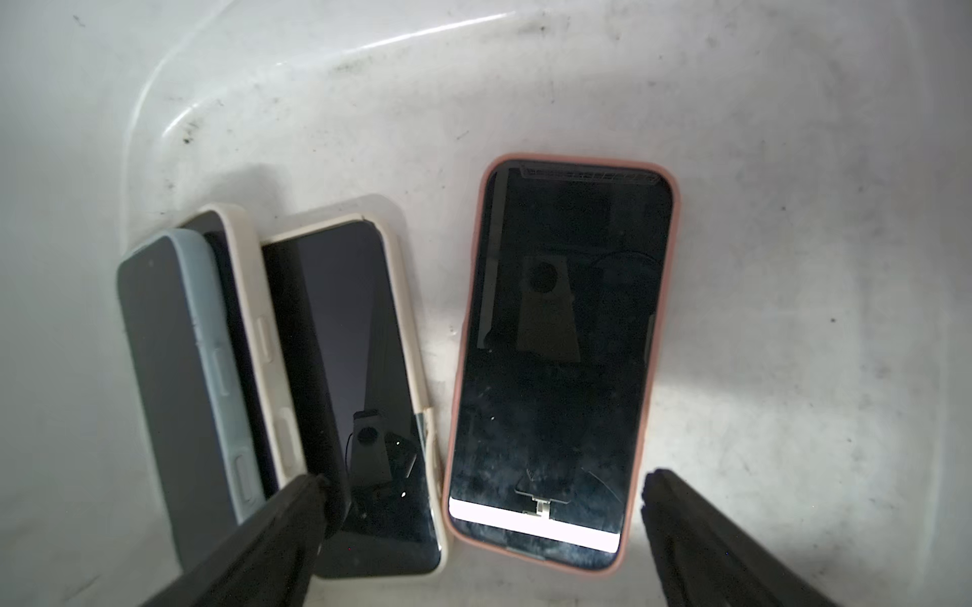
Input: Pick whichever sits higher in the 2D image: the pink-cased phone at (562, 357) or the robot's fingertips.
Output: the pink-cased phone at (562, 357)
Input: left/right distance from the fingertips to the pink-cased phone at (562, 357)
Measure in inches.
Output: right 1.2in
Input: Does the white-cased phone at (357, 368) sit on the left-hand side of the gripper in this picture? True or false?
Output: true
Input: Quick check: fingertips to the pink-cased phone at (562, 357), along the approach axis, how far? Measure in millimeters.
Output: 47mm
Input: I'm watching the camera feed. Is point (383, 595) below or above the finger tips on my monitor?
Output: below
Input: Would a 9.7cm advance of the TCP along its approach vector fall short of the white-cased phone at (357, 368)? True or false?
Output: false
